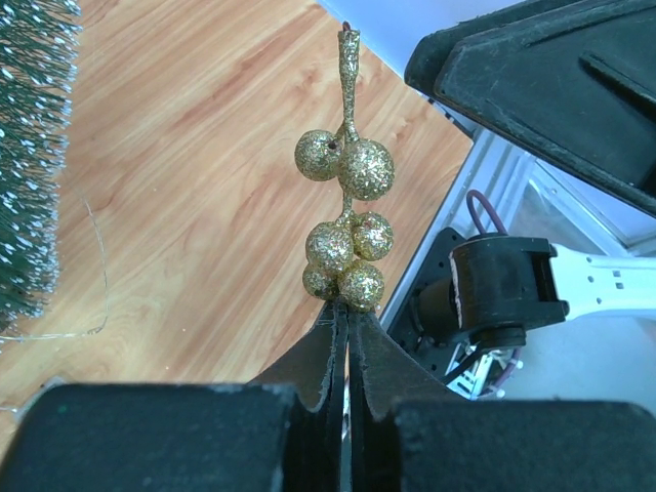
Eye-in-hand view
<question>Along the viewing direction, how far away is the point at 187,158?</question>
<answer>0.402 metres</answer>
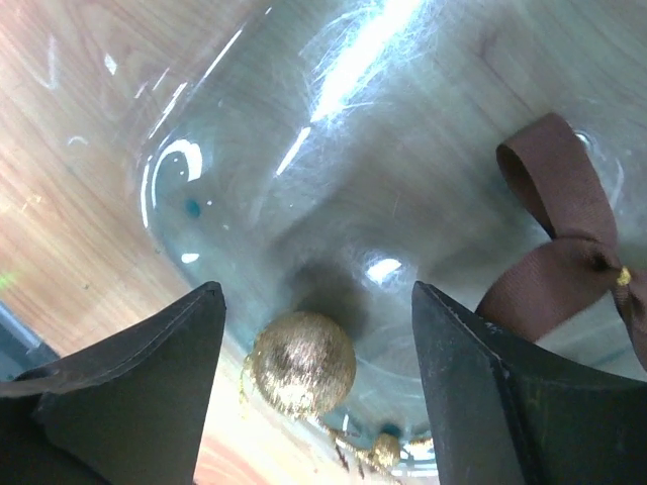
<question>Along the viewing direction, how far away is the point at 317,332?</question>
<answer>0.153 metres</answer>
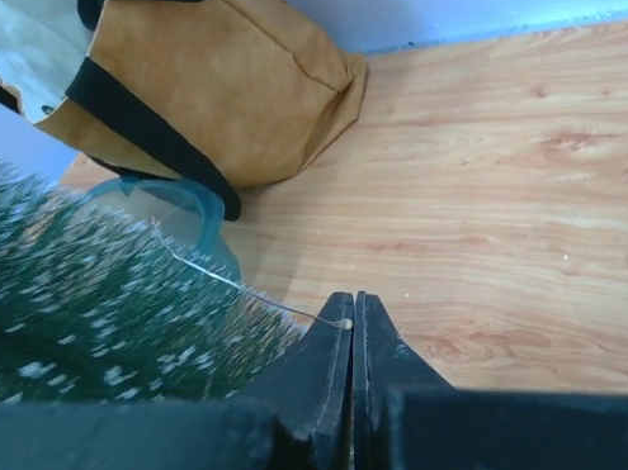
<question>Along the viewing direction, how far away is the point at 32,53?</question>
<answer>0.557 metres</answer>
